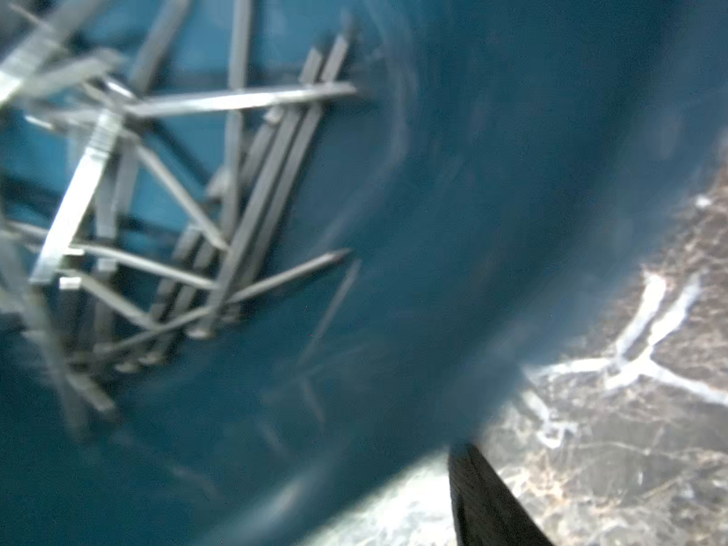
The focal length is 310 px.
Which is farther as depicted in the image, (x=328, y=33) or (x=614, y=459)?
(x=614, y=459)

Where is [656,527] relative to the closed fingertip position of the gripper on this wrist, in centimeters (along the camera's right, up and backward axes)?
(9.3, -2.4, -0.2)

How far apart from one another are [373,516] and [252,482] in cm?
4.3

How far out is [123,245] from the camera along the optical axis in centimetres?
8.5

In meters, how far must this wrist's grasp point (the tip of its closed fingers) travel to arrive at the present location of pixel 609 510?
0.080

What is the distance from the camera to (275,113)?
7.5 centimetres

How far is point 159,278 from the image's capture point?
8.5cm

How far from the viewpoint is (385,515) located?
0.103 m

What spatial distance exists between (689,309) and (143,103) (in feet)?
0.492

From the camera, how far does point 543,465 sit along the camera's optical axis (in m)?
0.094

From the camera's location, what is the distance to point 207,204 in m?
0.081

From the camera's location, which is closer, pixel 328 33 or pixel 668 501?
pixel 328 33

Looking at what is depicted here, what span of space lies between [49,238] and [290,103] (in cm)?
7.3

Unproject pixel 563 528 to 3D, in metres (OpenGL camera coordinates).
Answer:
(0.066, -0.079, -0.099)

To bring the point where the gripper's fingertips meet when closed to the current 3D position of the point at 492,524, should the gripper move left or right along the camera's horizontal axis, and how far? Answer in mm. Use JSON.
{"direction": "right", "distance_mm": 26}

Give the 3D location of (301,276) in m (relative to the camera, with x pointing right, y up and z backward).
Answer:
(-0.017, -0.001, -0.085)

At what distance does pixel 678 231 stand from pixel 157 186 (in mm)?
135

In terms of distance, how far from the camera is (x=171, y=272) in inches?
3.26

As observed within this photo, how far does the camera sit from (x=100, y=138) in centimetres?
7.8

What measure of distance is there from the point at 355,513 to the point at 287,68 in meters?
0.126

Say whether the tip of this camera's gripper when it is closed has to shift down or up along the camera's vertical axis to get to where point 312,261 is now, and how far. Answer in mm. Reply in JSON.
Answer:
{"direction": "up", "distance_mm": 56}

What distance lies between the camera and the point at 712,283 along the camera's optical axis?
3.15 inches

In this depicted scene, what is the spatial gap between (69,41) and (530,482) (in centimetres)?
16.9

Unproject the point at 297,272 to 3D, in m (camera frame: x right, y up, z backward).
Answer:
(-0.018, 0.000, -0.085)
